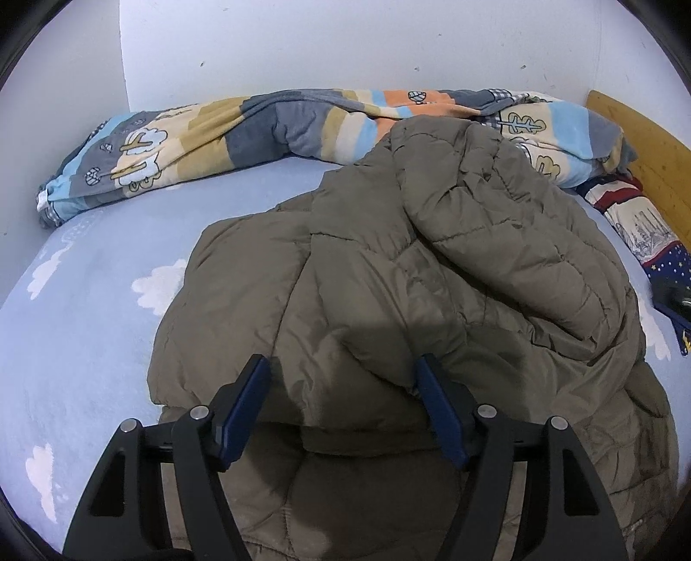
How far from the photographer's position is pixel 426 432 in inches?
4.55

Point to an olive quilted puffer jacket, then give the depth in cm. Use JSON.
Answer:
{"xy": [432, 276], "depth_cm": 13.1}

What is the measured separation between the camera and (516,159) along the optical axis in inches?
5.72

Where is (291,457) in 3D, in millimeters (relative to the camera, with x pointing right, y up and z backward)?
(-29, -93, -124)

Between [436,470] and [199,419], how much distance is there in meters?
0.12

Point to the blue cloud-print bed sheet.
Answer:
(95, 311)

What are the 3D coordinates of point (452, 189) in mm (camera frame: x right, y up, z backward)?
(62, 57, -136)

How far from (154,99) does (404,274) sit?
114.0cm

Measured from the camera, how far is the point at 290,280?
153mm

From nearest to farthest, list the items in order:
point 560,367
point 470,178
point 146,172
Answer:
1. point 560,367
2. point 470,178
3. point 146,172

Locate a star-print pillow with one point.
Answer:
(639, 229)

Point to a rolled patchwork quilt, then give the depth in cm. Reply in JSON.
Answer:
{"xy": [259, 130], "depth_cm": 39.7}

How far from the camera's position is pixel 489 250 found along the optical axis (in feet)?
0.39

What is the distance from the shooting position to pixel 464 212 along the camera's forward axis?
0.13 meters

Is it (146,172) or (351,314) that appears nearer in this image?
(351,314)

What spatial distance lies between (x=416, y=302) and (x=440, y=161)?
3.65 inches

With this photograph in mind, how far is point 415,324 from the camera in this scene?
0.12m

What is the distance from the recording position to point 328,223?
5.97 inches

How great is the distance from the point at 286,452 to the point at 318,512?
40mm

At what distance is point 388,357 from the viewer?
0.11m

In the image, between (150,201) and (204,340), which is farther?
(150,201)
